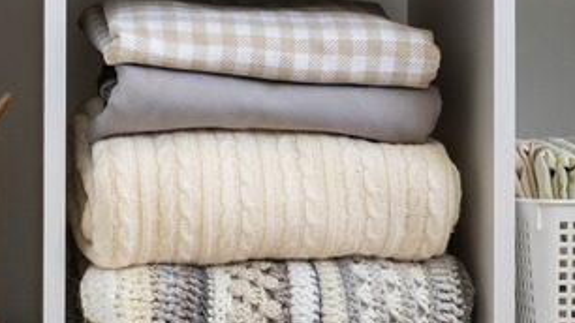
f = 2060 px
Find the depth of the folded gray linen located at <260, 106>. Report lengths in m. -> 1.65
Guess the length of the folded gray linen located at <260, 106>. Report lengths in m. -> 0.27
